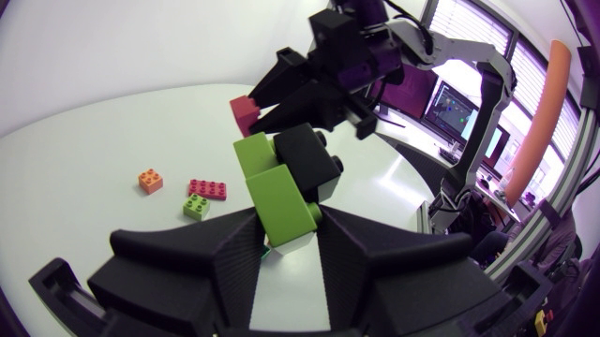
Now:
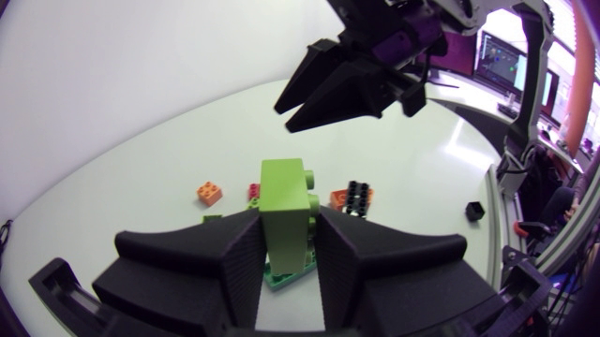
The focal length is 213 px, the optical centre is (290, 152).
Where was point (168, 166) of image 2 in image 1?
[113, 144]
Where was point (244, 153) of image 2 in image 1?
[188, 148]
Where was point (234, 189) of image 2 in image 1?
[175, 181]
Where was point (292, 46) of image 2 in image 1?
[257, 49]
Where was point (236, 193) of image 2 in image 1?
[176, 185]
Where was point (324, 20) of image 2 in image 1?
[295, 32]
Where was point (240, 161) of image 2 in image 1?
[184, 154]
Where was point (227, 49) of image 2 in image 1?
[195, 39]
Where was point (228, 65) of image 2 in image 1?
[191, 56]
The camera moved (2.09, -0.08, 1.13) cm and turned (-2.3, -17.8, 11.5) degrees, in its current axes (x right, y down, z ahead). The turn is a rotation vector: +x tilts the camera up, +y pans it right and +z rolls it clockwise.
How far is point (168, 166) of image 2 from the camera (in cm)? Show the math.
Match in image 1: (113, 144)
Lens distortion: too large to triangulate
Depth ≈ 40.9 cm
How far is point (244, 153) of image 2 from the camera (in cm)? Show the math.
Match in image 1: (188, 148)
Lens distortion: too large to triangulate
Depth ≈ 45.1 cm
